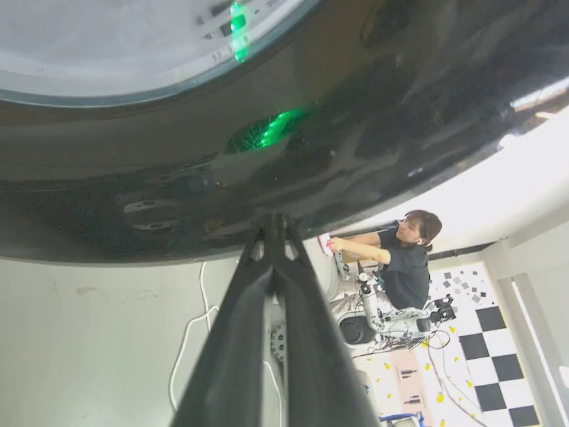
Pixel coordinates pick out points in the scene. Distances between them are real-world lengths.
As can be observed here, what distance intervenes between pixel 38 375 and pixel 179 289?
437 millimetres

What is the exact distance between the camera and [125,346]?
64.9 cm

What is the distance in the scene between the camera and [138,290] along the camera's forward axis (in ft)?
2.36

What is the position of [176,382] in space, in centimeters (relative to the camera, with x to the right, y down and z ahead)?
(-29.7, 46.7, 79.5)

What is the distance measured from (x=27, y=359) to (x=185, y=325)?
1.502ft

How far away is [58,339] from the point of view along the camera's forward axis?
50.5cm

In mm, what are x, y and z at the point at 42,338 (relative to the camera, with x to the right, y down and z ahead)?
(-414, 216, 479)

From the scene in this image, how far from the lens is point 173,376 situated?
30.92 inches

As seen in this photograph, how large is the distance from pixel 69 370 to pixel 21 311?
14.5 cm

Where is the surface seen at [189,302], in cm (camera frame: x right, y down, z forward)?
(-30.2, 28.3, 91.8)

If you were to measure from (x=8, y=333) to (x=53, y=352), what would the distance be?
0.293ft

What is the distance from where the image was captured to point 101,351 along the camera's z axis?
586mm

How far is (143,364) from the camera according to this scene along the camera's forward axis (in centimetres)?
69.2

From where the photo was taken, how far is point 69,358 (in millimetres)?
517

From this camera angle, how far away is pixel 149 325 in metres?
0.74

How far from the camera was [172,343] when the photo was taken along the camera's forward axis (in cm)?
81.2
